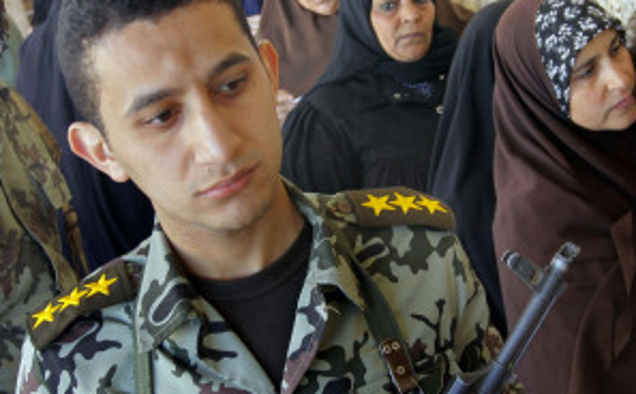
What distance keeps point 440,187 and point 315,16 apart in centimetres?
169

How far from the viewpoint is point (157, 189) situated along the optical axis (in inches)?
50.2

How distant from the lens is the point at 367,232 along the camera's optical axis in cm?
138

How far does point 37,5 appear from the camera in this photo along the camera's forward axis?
6686 millimetres

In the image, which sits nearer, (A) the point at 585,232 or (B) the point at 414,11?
(A) the point at 585,232

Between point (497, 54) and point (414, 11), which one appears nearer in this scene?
point (497, 54)

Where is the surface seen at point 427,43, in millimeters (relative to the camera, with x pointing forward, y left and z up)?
(3300, -358, 499)

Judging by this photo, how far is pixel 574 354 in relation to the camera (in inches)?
82.5

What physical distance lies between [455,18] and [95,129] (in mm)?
3281

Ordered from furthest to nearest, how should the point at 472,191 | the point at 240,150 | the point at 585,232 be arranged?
the point at 472,191 → the point at 585,232 → the point at 240,150

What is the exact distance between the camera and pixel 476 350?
1380mm

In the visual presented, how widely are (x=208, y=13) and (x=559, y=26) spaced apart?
120 cm

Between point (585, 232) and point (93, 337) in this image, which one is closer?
point (93, 337)

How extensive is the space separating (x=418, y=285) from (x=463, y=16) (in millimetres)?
3489

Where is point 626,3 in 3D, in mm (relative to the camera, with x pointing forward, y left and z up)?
(3406, -1057, 667)

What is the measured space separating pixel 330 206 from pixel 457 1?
381 cm

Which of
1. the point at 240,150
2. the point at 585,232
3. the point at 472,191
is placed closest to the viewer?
the point at 240,150

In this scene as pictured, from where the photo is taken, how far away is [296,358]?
1248mm

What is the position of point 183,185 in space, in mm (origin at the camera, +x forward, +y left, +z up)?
(1248, 161, 13)

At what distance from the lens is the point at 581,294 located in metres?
2.12

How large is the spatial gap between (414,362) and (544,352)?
95cm

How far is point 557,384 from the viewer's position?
2.17 meters

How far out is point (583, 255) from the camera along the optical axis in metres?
2.12
